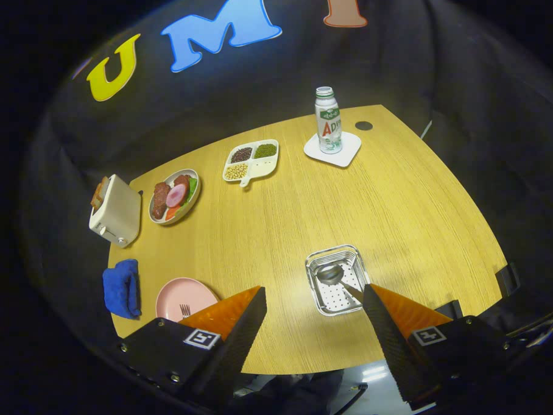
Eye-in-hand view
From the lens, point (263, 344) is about 28.1 cm away.
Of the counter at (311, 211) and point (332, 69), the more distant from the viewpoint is point (332, 69).
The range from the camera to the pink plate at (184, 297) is 36.7 cm.
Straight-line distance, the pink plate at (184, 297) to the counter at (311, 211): 36.1 cm.
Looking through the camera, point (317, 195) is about 43.7 cm away.
